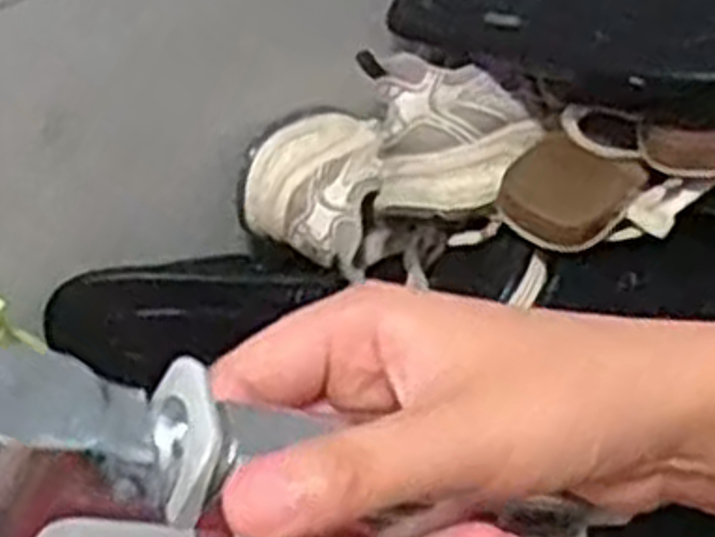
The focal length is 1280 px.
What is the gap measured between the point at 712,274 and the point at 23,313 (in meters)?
0.450

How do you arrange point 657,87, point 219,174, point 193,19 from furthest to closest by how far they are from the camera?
point 219,174
point 193,19
point 657,87

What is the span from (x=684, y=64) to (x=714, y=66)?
17mm

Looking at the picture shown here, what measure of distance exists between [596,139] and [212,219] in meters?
0.280

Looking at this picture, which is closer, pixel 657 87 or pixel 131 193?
pixel 657 87

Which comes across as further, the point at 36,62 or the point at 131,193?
the point at 131,193

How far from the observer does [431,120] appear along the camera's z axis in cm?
80.3

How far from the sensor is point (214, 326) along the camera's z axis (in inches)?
35.07

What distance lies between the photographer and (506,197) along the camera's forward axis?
766 mm

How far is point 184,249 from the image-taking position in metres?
0.920

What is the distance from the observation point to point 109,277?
0.878 meters

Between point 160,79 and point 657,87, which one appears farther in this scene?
point 160,79

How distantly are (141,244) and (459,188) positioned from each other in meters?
0.239

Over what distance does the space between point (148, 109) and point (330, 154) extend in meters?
0.137

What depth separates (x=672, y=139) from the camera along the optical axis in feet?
2.513

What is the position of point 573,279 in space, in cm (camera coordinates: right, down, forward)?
(13.2, 0.7, 78.1)

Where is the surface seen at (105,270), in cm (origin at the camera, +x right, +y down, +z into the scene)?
(-17.4, 0.1, 87.9)

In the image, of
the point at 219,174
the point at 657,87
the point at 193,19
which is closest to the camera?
the point at 657,87

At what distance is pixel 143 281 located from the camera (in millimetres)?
881

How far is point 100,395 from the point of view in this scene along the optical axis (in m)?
0.268

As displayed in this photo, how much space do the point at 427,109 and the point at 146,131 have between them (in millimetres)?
190

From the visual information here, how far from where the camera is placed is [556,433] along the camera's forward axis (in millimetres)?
284

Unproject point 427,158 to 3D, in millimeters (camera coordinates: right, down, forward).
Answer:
(44, -70, 814)
